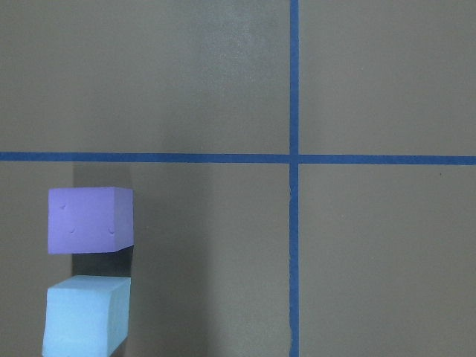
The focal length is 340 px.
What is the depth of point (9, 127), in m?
0.38
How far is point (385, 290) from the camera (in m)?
0.38
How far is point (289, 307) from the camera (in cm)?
37.3
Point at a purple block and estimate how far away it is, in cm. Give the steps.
Pixel: (90, 221)
Opposite edges: (48, 221), (132, 219)
Size in the image = √((132 − 48)² + (221 − 219)²) = 84 px
Real size ≈ 8.0 cm
Distance = focal length × real size / size in the image = 340 × 8.0 / 84 = 32.4 cm
